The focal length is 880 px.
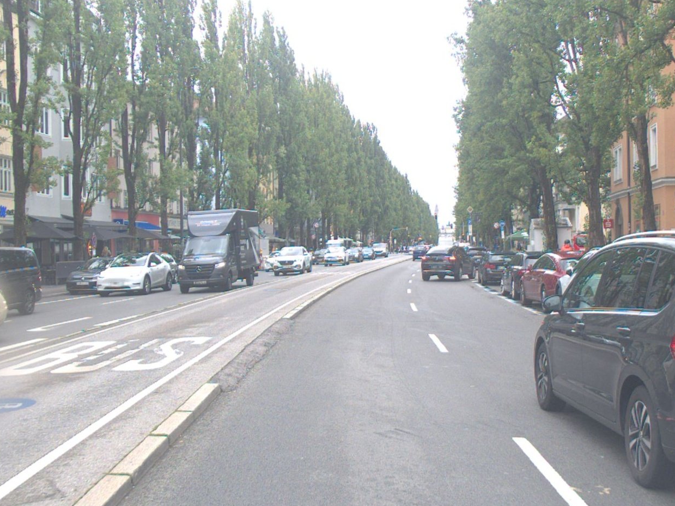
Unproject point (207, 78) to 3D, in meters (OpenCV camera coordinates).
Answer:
(-10.20, -13.14, 69.33)

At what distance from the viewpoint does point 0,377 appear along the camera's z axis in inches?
430

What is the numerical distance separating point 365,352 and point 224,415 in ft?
17.5

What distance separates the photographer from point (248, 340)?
14.0 meters

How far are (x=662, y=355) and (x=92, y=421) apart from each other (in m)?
4.70

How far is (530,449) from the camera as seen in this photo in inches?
269

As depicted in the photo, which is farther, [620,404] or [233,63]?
[233,63]

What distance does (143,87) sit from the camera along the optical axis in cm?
5591

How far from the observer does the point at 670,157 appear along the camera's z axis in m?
49.7

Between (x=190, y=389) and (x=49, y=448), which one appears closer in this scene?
(x=49, y=448)

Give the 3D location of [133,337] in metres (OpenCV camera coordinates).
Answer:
(-3.65, 1.45, 15.83)

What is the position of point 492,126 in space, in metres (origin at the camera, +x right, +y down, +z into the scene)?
(9.56, -7.50, 54.24)

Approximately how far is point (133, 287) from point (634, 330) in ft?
98.6

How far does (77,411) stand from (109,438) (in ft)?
5.08

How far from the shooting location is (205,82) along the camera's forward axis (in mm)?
70326

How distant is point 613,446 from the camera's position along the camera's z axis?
271 inches

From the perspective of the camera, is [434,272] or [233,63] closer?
[434,272]

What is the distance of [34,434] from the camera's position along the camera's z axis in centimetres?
714

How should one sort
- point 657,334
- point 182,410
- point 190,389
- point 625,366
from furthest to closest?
point 190,389, point 182,410, point 625,366, point 657,334

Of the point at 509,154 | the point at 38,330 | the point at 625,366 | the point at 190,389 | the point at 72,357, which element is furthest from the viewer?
the point at 509,154

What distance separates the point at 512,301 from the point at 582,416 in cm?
1835

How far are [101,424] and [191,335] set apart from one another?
27.0 ft

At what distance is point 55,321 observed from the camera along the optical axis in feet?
74.6
